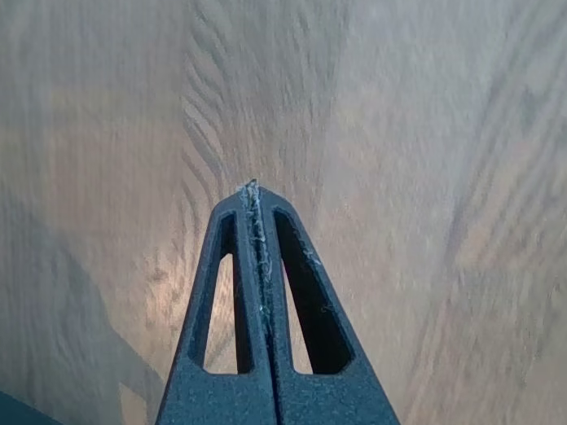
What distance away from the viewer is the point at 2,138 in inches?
16.96

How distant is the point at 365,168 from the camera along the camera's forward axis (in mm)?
471

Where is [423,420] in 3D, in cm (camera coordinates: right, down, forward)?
(14.3, 21.7, 56.3)

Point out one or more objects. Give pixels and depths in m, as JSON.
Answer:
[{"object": "floor", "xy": [501, 178], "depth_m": 0.484}]

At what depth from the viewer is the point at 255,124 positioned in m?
0.450

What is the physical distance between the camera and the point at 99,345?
51.0cm

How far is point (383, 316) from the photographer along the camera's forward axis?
0.520 m

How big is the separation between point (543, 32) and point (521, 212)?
0.494ft

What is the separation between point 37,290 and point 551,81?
490 mm

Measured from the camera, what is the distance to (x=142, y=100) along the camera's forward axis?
434 mm

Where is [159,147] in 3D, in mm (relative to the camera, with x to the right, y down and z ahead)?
(-109, -56, 448)

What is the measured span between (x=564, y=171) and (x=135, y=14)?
15.15 inches

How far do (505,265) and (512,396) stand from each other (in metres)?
0.149

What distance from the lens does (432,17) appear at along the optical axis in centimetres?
43.6

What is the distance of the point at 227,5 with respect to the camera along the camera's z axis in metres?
0.417
